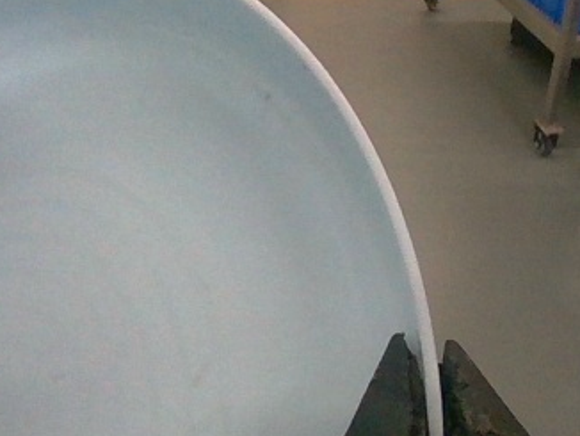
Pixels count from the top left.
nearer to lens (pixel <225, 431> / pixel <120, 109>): Pixel <225, 431>.
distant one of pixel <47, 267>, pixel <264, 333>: Pixel <47, 267>.
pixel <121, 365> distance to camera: 12.8 centimeters.
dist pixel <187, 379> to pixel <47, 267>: 3.9 centimeters.
